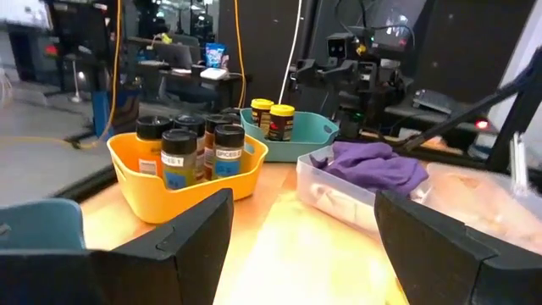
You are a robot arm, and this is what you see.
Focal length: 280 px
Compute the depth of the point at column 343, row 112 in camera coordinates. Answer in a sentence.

The point at column 343, row 112 is at a depth of 73.3 cm.

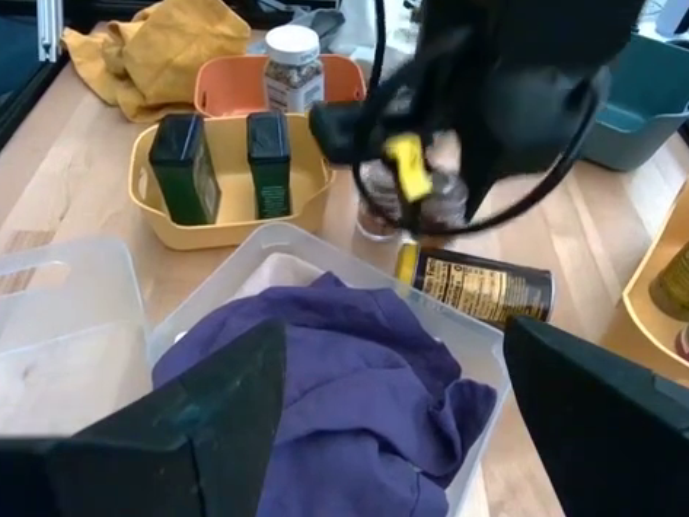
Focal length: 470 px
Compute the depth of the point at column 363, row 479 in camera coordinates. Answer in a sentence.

The point at column 363, row 479 is at a depth of 21.0 cm.

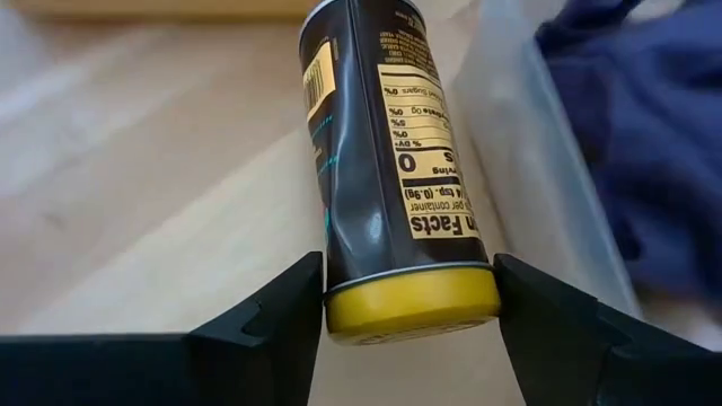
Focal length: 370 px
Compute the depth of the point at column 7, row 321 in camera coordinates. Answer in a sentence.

The point at column 7, row 321 is at a depth of 14.3 cm.

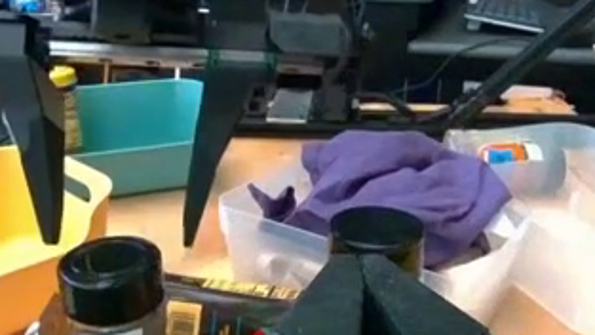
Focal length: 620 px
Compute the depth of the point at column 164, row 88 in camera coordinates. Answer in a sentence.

The point at column 164, row 88 is at a depth of 69.4 cm.

